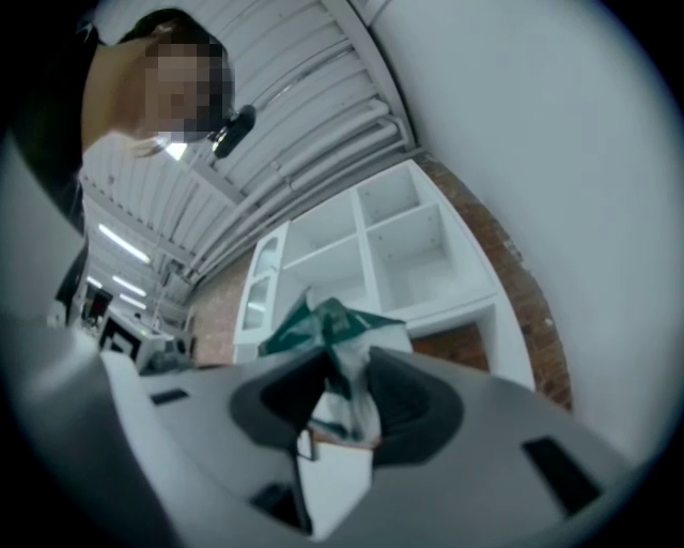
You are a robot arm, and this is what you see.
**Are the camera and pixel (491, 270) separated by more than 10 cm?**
Yep

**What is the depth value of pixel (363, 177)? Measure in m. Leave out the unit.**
1.262

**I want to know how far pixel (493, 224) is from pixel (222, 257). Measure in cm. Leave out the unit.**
266.1

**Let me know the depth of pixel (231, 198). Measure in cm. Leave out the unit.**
144.6

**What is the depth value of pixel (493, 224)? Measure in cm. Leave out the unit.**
59.2

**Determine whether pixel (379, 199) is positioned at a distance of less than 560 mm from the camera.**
Nope

